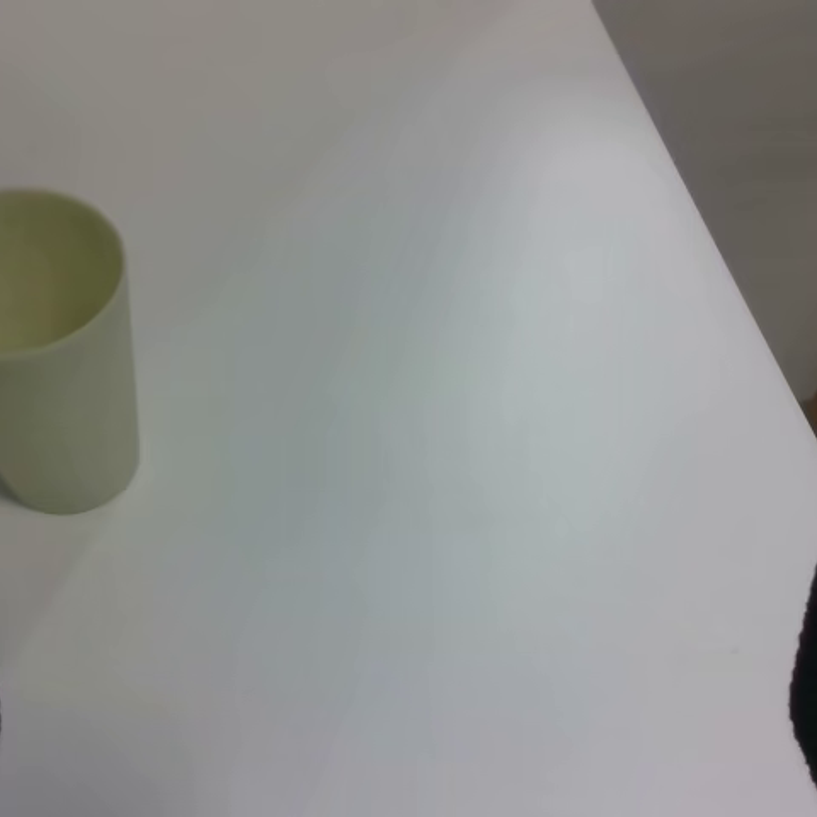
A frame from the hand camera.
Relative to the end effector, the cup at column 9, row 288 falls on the left.
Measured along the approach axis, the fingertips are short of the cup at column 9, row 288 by 0.247 m.
